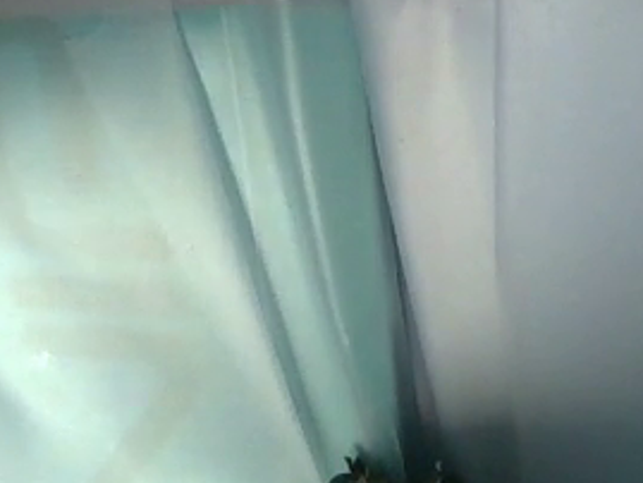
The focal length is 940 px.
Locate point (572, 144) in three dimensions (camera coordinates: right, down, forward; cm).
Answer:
(1.8, -0.7, 6.7)

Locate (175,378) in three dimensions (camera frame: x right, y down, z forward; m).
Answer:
(-0.015, 0.014, 0.098)

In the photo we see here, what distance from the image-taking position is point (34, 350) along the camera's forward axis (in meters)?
0.105

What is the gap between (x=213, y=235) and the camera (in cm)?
8.8

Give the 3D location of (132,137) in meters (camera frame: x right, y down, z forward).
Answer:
(-0.017, -0.010, 0.089)

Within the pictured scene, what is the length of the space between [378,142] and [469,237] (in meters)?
0.011

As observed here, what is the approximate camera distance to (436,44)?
0.229ft

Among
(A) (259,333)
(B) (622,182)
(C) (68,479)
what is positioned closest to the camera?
(B) (622,182)

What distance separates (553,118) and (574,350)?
1.9cm

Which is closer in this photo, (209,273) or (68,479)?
(209,273)

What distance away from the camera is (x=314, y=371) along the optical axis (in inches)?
3.50

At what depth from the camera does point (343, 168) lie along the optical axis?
7.9 cm

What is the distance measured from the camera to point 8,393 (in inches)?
4.30

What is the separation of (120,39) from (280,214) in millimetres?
21

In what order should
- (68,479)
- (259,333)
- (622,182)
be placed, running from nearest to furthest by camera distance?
(622,182), (259,333), (68,479)

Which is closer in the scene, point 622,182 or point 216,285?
point 622,182

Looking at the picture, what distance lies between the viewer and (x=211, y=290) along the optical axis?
0.091m

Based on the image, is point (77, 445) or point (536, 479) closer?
point (536, 479)

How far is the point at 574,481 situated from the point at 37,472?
0.064 m

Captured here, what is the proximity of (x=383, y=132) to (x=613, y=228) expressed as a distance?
0.020 meters

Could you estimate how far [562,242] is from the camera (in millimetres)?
70

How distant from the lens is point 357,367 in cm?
8.6
